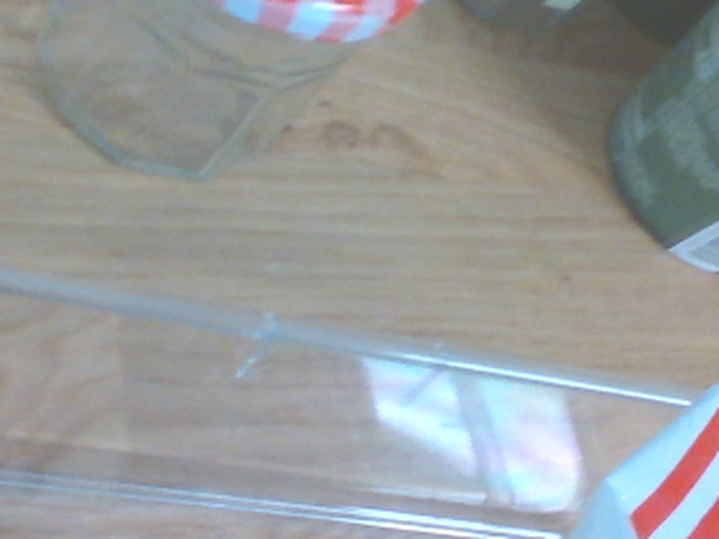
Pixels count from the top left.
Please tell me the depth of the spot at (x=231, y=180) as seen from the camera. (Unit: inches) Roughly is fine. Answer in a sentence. Relative to the camera, the spot at (x=231, y=180) sits at a depth of 16 inches.
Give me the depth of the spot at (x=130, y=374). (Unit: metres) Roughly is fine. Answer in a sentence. The spot at (x=130, y=374) is at a depth of 0.35 metres.
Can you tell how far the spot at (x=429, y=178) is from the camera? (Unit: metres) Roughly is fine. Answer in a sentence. Seen from the camera, the spot at (x=429, y=178) lies at a depth of 0.43 metres.
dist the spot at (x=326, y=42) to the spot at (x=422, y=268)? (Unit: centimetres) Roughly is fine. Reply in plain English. Straight-line distance, the spot at (x=326, y=42) to the spot at (x=422, y=268): 11 centimetres.
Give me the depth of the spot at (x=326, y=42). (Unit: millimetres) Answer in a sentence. The spot at (x=326, y=42) appears at a camera distance of 323 millimetres.
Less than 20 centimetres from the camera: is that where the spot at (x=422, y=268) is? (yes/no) No
